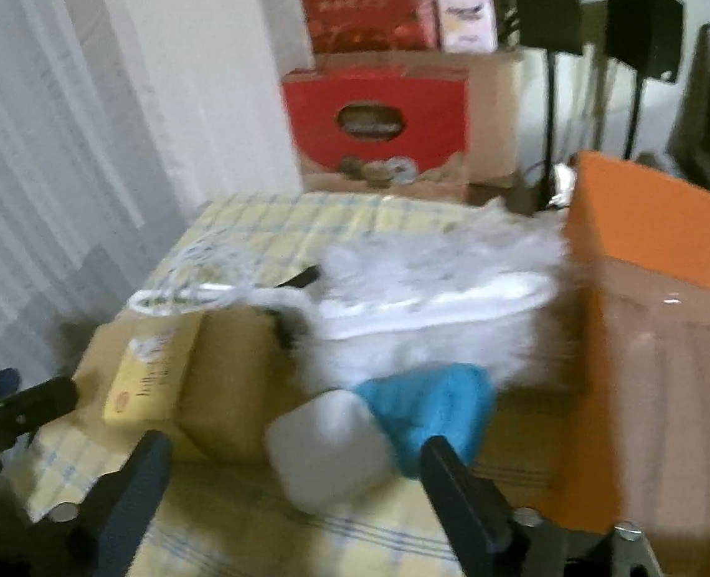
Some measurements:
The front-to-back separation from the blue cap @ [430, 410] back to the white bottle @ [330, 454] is 2.4 cm.
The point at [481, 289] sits 20.1 cm from the camera.
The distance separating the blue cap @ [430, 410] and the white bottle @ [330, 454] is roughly 6.0 cm.
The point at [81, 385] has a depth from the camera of 18.3 cm.
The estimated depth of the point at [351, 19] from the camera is 53.2 cm.
